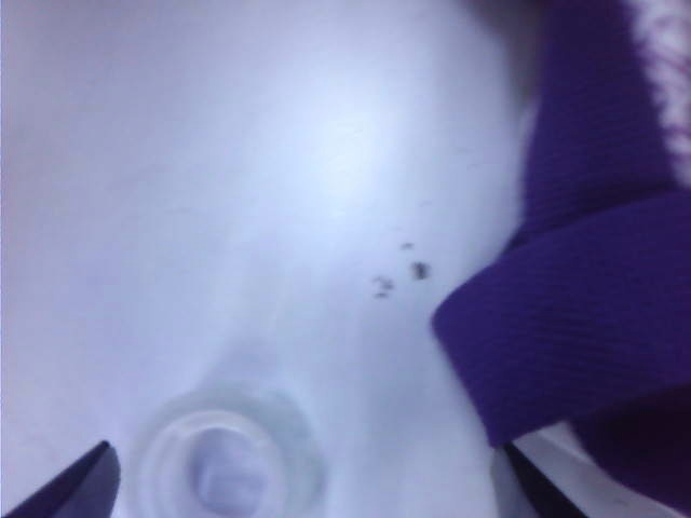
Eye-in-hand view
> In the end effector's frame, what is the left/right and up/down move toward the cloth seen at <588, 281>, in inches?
right by 2.0 inches and up by 1.3 inches
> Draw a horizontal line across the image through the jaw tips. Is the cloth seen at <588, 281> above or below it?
above
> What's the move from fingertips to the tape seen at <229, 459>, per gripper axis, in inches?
left by 1.0 inches, down by 1.6 inches and forward by 1.0 inches
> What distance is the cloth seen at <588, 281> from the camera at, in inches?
3.4 inches
